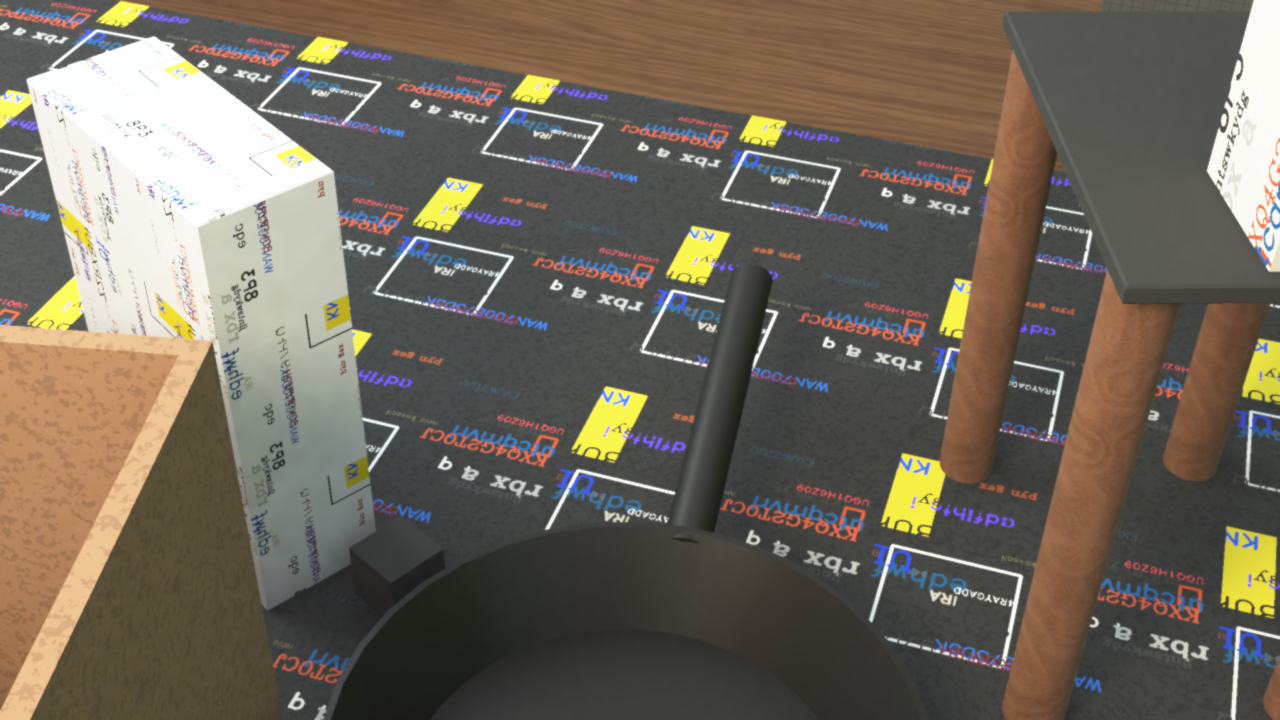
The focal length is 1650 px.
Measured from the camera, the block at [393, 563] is 73 cm away.
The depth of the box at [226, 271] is 64 cm.
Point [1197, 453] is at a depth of 82 cm.
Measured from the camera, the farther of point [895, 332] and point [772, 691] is point [895, 332].
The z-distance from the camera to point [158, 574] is 52 cm.
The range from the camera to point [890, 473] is 83 cm.
